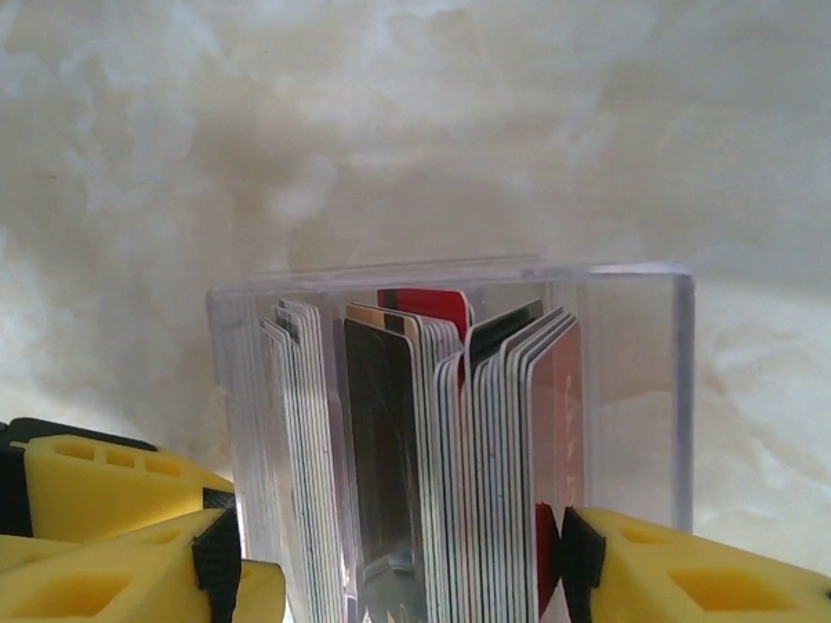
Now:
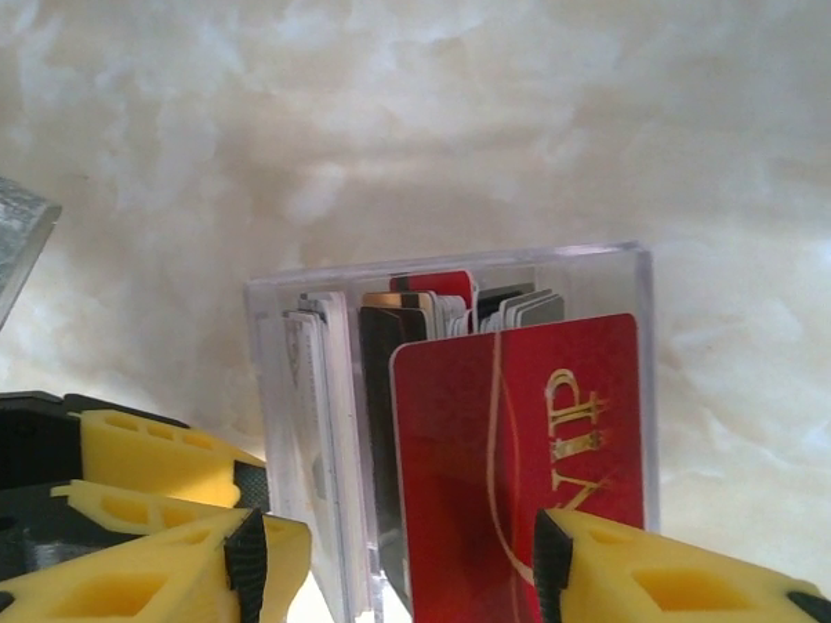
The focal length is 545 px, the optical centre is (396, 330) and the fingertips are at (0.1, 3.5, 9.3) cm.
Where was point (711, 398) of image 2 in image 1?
[762, 427]
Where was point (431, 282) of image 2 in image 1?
[422, 299]
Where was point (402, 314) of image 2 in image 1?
[385, 337]
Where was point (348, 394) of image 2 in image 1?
[323, 424]
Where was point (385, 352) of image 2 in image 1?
[368, 375]
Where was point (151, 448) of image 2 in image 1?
[106, 480]
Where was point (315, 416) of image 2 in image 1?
[287, 447]
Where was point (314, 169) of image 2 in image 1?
[301, 164]
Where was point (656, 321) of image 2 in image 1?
[696, 345]
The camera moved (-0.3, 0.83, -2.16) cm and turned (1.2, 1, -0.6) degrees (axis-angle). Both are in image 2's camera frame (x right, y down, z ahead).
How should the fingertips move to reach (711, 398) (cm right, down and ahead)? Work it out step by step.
In image 1: (762, 427)
Lens distortion: small
Corrected for the turn = (762, 427) rotated by (-1.2, -1, 0.6) degrees = (749, 441)
Disparity in y = 441 - 398 = 43 px
Pixels from centre = 441 - 330 = 111 px
Depth = (focal length * move down - pixels from centre * move ahead) / disparity = (545 * 0.83 - 111 * (-2.16)) / 43 = (452.35 - (-239.76)) / 43 = 692.11 / 43 = 16.1 cm
Right of the camera = (x - centre x) * depth / focal length = (711 - 396) * 16.1 / 545 = 9.3 cm
Down from the camera = (y - centre y) * depth / focal length = (398 - 330) * 16.1 / 545 = 2.0 cm
Offset = (right, down, depth) - fingertips = (9.3, 2.0, 16.1) - (0.1, 3.5, 9.3) = (9.2, -1.5, 6.8) cm
Would closing now pinch that exact spot? no
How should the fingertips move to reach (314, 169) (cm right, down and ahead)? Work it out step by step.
In image 1: (301, 164)
Lens distortion: small
Corrected for the turn = (301, 164) rotated by (-1.2, -1, 0.6) degrees = (293, 175)
Disparity in x = 293 - 314 = -21 px
Pixels from centre = 293 - 396 = -103 px
Depth = (focal length * move right - pixels from centre * move ahead) / disparity = (545 * (-0.3) - (-103) * (-2.16)) / (-21) = (-163.5 - 222.48) / (-21) = -385.98 / (-21) = 18.4 cm
Right of the camera = (x - centre x) * depth / focal length = (314 - 396) * 18.4 / 545 = -2.8 cm
Down from the camera = (y - centre y) * depth / focal length = (169 - 330) * 18.4 / 545 = -5.4 cm
Offset = (right, down, depth) - fingertips = (-2.8, -5.4, 18.4) - (0.1, 3.5, 9.3) = (-2.9, -8.9, 9.1) cm
Would closing now pinch that exact spot? no
